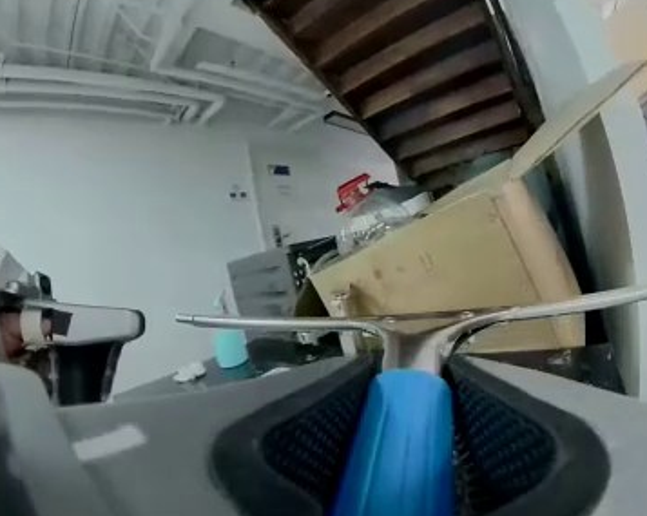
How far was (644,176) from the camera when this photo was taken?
11.01 inches

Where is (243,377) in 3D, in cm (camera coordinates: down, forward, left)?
(28.6, 67.1, 20.1)

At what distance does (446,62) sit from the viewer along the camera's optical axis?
1.394 meters

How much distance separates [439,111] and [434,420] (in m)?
2.136

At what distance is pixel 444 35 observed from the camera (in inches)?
46.98

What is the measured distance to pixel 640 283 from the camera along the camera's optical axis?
12.62 inches

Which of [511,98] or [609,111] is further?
[511,98]

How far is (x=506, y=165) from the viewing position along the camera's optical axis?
69.5cm

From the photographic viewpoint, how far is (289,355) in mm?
748

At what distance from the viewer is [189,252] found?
2.329 metres

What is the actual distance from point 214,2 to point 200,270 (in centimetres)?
191.4

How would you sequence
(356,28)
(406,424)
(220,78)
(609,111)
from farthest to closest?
(220,78) > (356,28) > (609,111) > (406,424)

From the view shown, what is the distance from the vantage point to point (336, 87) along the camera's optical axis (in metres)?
1.781

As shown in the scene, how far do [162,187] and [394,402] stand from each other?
2.608 m

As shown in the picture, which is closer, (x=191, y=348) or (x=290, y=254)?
(x=290, y=254)

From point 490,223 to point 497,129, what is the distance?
199.6 centimetres

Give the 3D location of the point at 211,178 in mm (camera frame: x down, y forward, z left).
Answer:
(-696, 2510, 1051)

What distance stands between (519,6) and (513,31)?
0.803 m

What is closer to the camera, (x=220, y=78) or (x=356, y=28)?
(x=356, y=28)

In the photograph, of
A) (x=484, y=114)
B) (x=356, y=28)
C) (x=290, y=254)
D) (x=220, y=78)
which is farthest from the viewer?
(x=220, y=78)

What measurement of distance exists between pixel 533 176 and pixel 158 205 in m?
2.683

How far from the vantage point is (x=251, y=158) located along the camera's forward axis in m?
2.785

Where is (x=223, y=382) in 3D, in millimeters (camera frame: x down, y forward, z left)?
(297, 662, 248)
